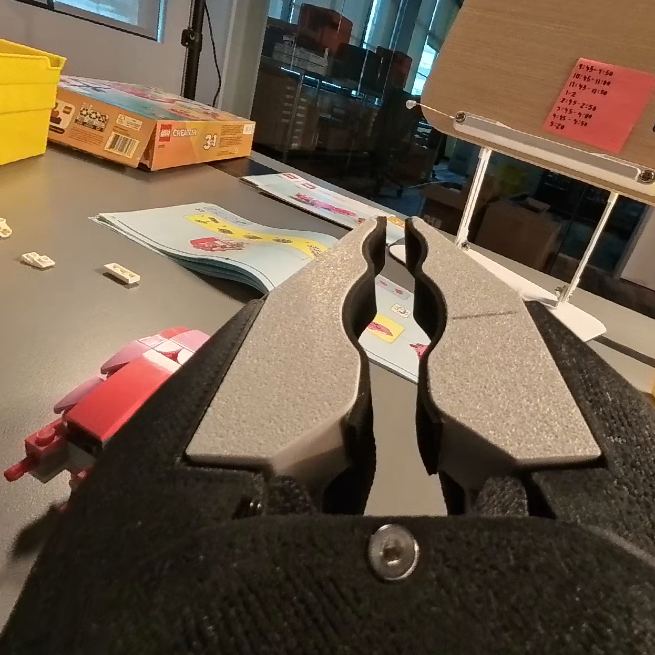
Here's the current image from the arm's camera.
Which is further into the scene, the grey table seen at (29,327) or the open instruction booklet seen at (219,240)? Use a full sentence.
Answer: Of the grey table seen at (29,327) and the open instruction booklet seen at (219,240), the one with the larger depth is the open instruction booklet.
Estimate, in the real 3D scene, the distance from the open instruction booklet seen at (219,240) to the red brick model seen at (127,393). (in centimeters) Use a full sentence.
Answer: The open instruction booklet seen at (219,240) and the red brick model seen at (127,393) sit about 25.0 centimeters from each other.
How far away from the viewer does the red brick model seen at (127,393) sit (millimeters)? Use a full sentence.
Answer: The estimated depth of the red brick model seen at (127,393) from the camera is 166 millimeters.
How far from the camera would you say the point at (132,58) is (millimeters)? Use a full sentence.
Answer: The range from the camera to the point at (132,58) is 3024 millimeters.
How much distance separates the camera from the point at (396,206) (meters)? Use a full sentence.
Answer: The depth of the point at (396,206) is 3.599 meters.
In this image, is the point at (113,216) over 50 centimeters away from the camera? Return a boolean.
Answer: False
